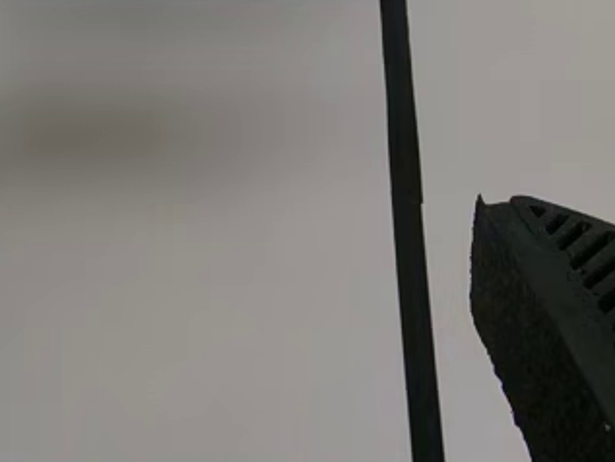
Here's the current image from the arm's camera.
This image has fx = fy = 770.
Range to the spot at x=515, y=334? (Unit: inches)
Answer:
4.0 in
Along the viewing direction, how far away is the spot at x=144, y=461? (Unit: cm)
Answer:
40.6 cm
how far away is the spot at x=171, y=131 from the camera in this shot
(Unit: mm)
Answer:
478 mm
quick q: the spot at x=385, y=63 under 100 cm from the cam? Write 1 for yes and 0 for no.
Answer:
1
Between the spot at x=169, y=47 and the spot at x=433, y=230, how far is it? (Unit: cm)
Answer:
21.0 cm
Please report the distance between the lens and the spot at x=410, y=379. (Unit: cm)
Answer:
43.5 cm
